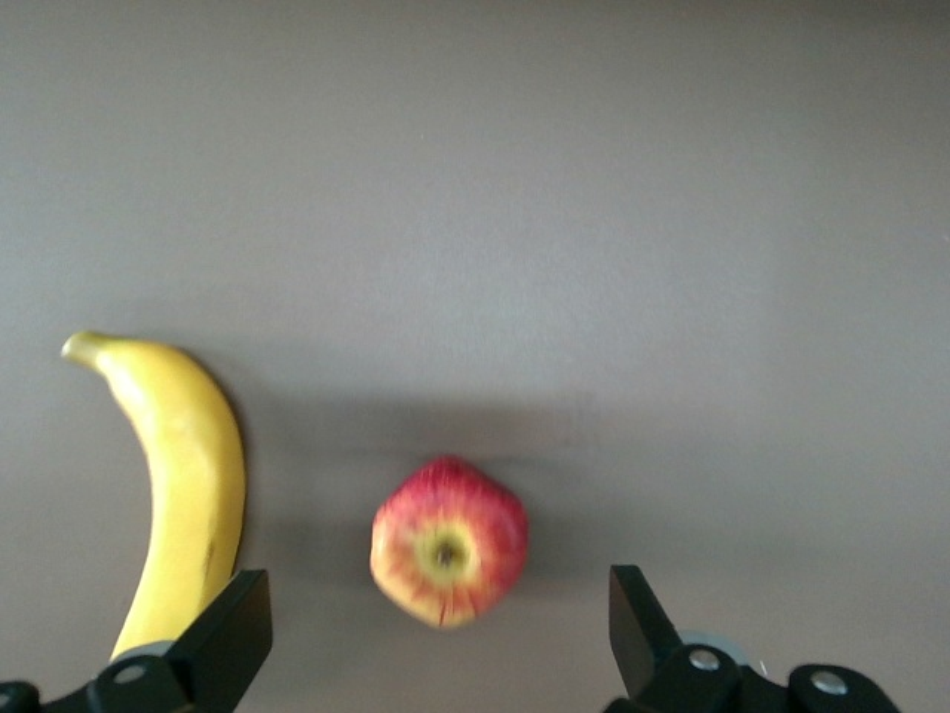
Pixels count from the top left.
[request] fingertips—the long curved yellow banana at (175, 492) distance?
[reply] The distance separating the long curved yellow banana at (175, 492) from the fingertips is 166mm.
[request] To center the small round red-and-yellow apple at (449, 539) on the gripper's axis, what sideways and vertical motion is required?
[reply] In the end effector's frame, pointing the fingers straight at the small round red-and-yellow apple at (449, 539) calls for a shift of 3mm to the left and 24mm down.
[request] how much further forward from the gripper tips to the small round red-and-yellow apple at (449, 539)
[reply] Along the gripper's pointing direction, the small round red-and-yellow apple at (449, 539) lies ahead of the fingertips by 90mm.
